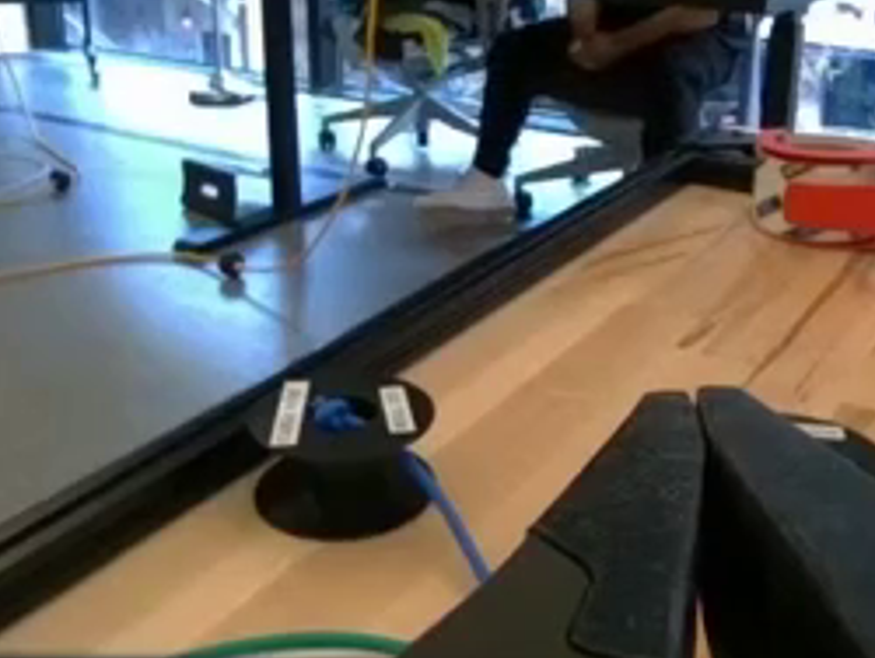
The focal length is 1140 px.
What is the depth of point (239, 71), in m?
4.416
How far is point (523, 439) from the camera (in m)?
0.480
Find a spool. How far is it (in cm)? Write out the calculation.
Position in the image: (337, 491)
Opposite edges: (341, 379), (341, 540)
Span in the image = 540 - 379 = 161 px
Real span ≈ 6.2 cm
Distance = focal length × real span / span in the image = 1140 × 6.2 / 161 = 43.9 cm
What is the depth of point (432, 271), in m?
2.938
